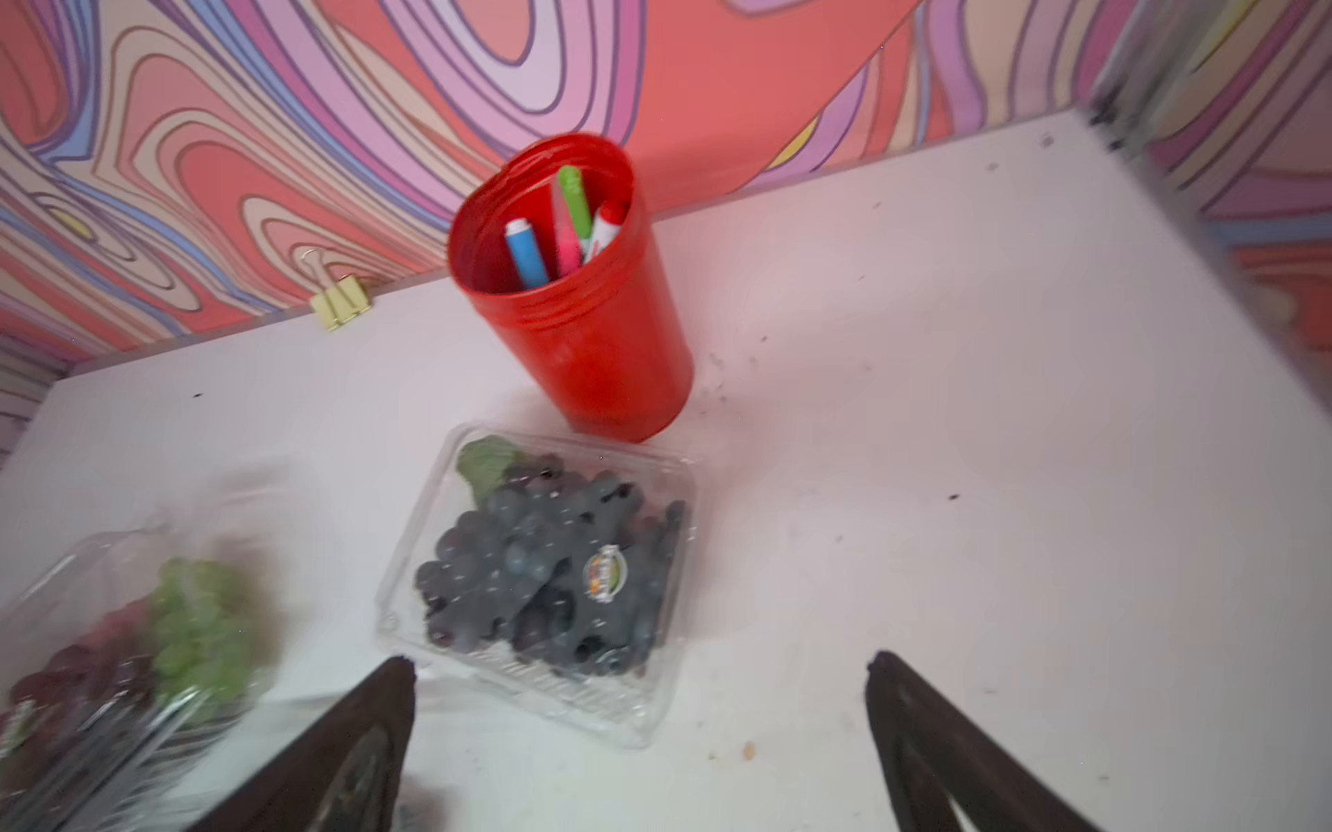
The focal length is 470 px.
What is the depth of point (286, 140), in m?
0.404
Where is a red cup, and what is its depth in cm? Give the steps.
Pixel: (590, 331)
Endpoints: (488, 322), (662, 269)
Size in the image = sqrt((662 - 488)**2 + (322 - 269)**2) = 182 px
Actual size ~ 9.6 cm
Depth = focal length * actual size / size in the image = 470 * 9.6 / 182 = 24.8 cm
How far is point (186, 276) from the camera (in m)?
0.515
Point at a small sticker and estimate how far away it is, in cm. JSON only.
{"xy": [608, 570], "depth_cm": 23.5}
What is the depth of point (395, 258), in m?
0.504
